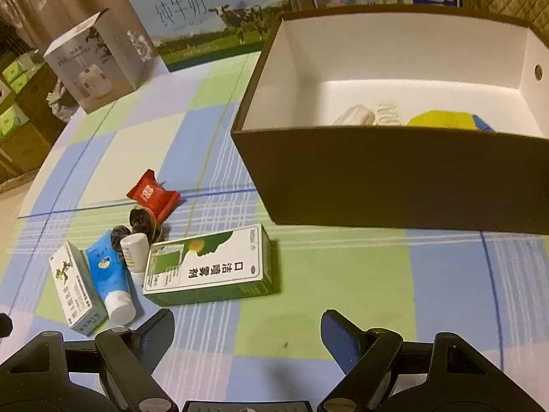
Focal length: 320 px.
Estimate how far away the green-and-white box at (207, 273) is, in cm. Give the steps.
Real size ≈ 5.9 cm
Endpoints: (200, 236), (213, 300)
Apparent size = √((213 − 200)² + (300 − 236)²) = 65 px
Distance from the camera = focal length × real size ÷ apparent size = 320 × 5.9 ÷ 65 = 29.0 cm
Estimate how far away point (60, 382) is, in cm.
5.8
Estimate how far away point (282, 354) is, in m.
0.24
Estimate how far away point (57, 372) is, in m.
0.06
